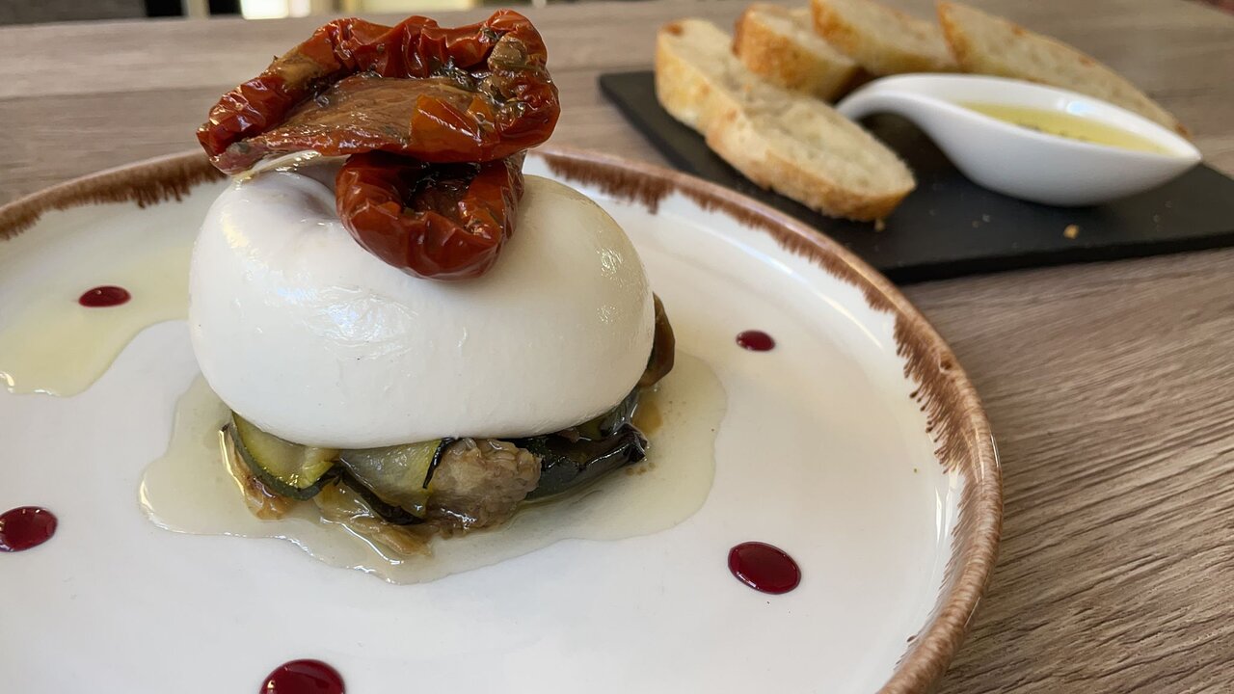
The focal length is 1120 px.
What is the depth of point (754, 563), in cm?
22.3
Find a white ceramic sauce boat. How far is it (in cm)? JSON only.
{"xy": [1026, 146], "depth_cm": 36.8}
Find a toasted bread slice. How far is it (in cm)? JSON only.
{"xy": [774, 127], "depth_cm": 39.3}
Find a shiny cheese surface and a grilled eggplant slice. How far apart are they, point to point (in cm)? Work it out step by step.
Shiny cheese surface: pixel (411, 331), depth ~ 21.6 cm
Grilled eggplant slice: pixel (581, 458), depth ~ 23.8 cm
Offset in the image plane ~ 4.2 cm
Depth offset = 23.8 - 21.6 = 2.2 cm
Distance = sqrt(offset in the image plane**2 + depth offset**2) = sqrt(4.2**2 + 2.2**2) = 4.7 cm
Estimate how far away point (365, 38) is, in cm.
23.6
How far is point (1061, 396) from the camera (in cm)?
29.3
